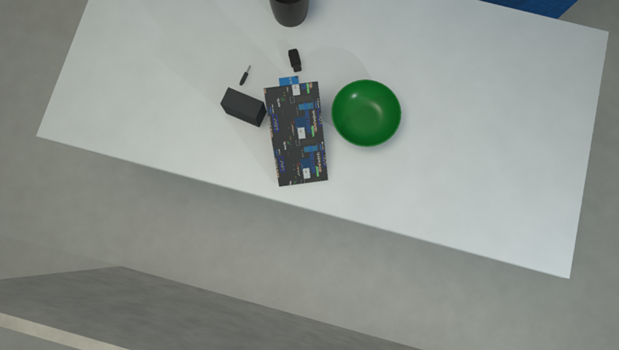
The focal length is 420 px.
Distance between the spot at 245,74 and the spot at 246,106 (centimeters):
10 cm
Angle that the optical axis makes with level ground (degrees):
80 deg
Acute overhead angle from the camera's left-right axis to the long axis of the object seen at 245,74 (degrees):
65 deg
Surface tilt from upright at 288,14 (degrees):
2 deg
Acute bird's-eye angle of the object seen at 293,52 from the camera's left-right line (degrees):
76 deg
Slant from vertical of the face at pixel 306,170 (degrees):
56 deg
